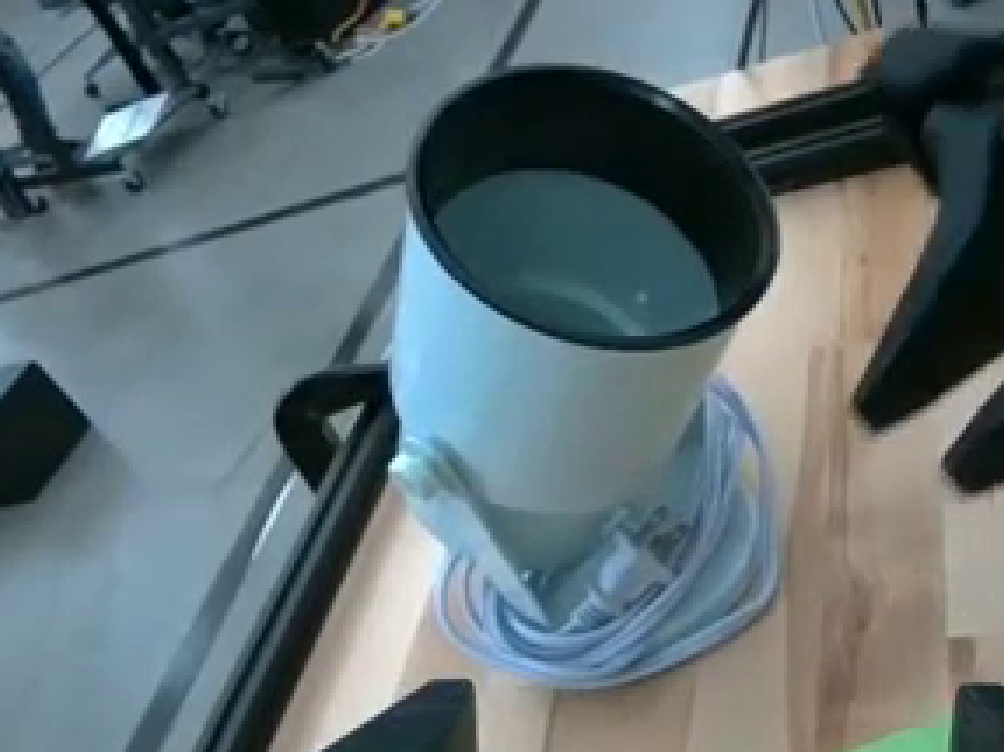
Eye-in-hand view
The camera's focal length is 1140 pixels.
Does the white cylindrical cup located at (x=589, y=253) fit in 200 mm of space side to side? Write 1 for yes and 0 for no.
1
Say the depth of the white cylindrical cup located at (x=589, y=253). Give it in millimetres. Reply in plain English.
About 403 mm from the camera.
